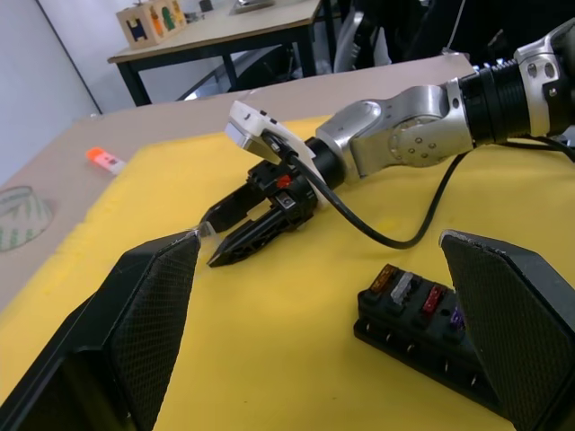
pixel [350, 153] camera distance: 12.0 inches
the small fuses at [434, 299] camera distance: 7.7 inches
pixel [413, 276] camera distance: 8.3 inches
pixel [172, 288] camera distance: 3.2 inches
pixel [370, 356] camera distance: 8.3 inches
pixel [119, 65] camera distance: 50.1 inches
